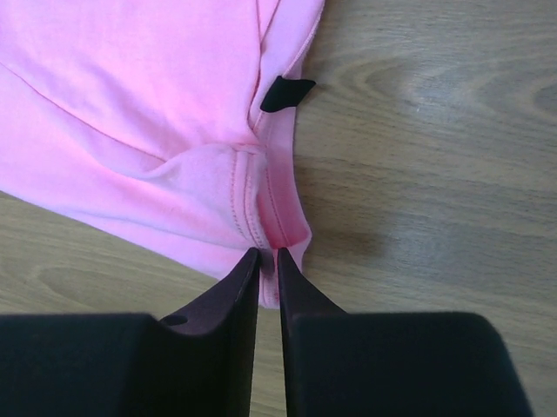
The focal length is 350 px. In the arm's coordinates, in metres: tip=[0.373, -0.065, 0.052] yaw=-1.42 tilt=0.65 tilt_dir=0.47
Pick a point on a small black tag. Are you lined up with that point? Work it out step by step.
Small black tag: pixel (287, 93)
Where the gripper would land if lowered straight down: (272, 249)
Error right in the image ~ 0.005 m
Error up in the image ~ 0.068 m
Image right, in the arm's axes = (cos(yaw), sin(yaw)) = (cos(-1.42), sin(-1.42)) = (0.150, -0.989)
Image up, in the arm's axes = (-sin(yaw), cos(yaw)) = (0.989, 0.150)
Move = error right * image right + error up * image up = 0.005 * (0.150, -0.989) + 0.068 * (0.989, 0.150) = (0.068, 0.005) m
Goal = tip + move = (0.373, -0.065) + (0.068, 0.005) = (0.441, -0.060) m
Length of the move = sqrt(0.068**2 + 0.005**2) = 0.068 m
Lined up (within 0.02 m)? 0.068 >= 0.02, so no
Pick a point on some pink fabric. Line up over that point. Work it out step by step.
Pink fabric: pixel (137, 135)
Where the gripper would land if lowered straight down: (272, 249)
Error right in the image ~ -0.074 m
Error up in the image ~ 0.050 m
Image right, in the arm's axes = (cos(yaw), sin(yaw)) = (cos(-1.42), sin(-1.42)) = (0.150, -0.989)
Image up, in the arm's axes = (-sin(yaw), cos(yaw)) = (0.989, 0.150)
Move = error right * image right + error up * image up = -0.074 * (0.150, -0.989) + 0.050 * (0.989, 0.150) = (0.038, 0.081) m
Goal = tip + move = (0.373, -0.065) + (0.038, 0.081) = (0.411, 0.016) m
Length of the move = sqrt(0.038**2 + 0.081**2) = 0.089 m
Lined up already (within 0.02 m)? 0.089 >= 0.02, so no
